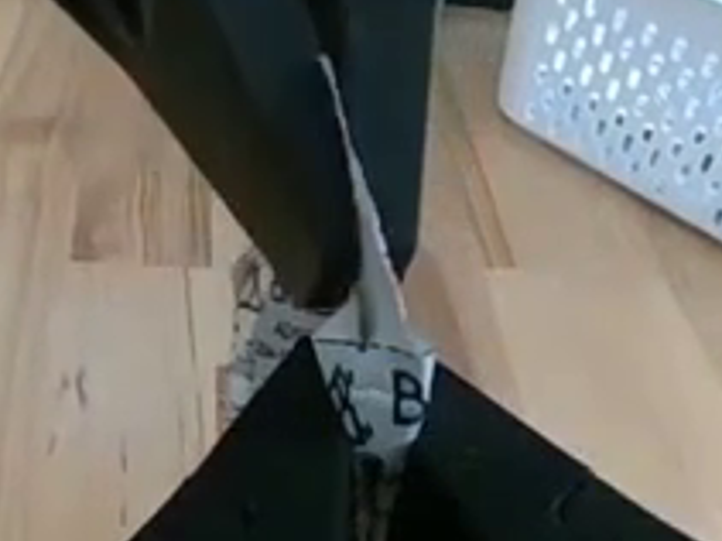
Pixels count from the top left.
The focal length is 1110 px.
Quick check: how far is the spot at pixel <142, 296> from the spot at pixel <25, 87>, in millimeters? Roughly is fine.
approximately 115 millimeters

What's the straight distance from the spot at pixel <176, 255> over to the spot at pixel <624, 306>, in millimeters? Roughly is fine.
approximately 144 millimeters

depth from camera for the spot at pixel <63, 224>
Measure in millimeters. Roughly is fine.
approximately 345 millimeters

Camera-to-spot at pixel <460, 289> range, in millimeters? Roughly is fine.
approximately 359 millimeters

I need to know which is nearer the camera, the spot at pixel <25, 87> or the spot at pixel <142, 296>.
the spot at pixel <142, 296>

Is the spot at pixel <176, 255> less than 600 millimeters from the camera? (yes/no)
yes

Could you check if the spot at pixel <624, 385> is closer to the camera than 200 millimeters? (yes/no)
no

